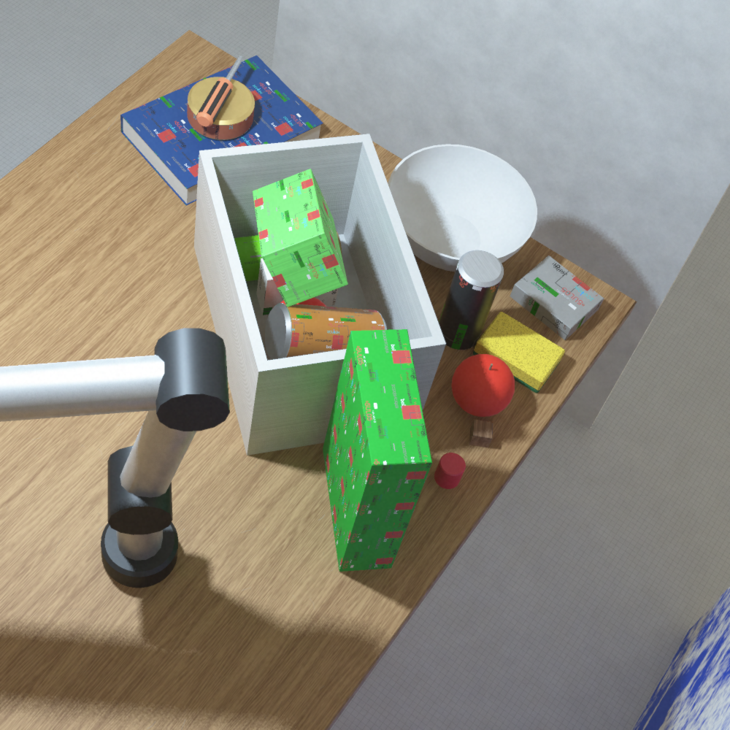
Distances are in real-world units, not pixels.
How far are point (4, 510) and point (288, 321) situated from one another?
357mm

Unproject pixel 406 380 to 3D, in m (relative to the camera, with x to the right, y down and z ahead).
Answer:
(0.039, 0.015, 1.213)

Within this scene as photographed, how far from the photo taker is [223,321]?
4.685ft

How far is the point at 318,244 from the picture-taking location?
4.301 feet

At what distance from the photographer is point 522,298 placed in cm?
157.3

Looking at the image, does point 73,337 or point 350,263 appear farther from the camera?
point 350,263

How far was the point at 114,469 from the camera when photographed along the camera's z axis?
1195 millimetres

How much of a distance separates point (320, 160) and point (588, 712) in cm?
99.9

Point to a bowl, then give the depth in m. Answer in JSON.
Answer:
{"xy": [461, 204], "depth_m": 1.651}

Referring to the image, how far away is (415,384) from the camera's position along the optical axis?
121.2 centimetres

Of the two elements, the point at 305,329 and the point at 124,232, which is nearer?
the point at 305,329

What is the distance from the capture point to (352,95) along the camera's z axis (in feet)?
6.679

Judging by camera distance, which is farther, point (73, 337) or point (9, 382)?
point (73, 337)

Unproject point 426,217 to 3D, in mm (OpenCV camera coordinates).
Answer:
(79, -189, 1635)

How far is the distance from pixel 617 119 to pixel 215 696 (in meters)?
0.974

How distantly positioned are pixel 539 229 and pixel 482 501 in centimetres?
69.4

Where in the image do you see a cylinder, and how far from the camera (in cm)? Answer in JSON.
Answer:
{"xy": [450, 470], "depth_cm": 139.7}

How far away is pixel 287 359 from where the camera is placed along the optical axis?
1282mm

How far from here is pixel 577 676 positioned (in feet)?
6.539
